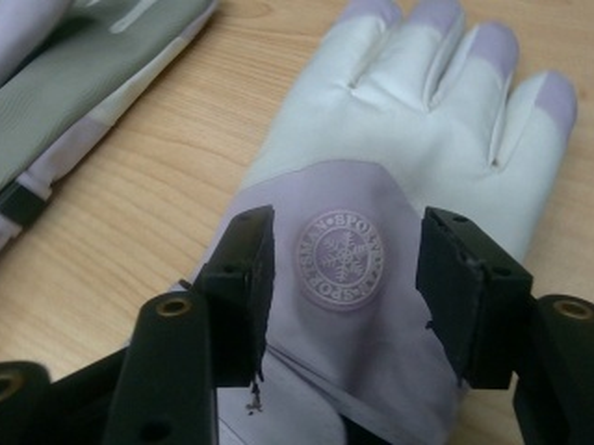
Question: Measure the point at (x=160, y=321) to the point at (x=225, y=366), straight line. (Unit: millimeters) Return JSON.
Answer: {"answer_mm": 18}

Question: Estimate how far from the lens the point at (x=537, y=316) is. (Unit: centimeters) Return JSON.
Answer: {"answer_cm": 6.5}

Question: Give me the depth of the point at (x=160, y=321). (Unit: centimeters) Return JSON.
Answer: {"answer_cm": 6.5}

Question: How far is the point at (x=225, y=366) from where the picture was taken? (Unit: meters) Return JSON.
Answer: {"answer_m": 0.076}

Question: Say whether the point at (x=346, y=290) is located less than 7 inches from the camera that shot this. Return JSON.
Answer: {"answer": true}

